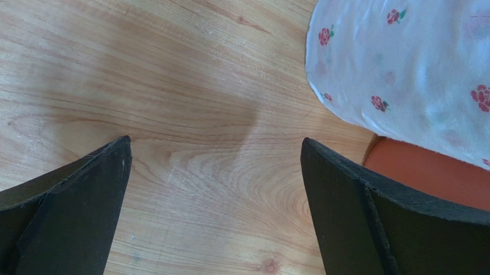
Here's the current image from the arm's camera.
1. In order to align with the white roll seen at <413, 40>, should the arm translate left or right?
Should be right.
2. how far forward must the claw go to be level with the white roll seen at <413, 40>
Around 1.3 cm to go.
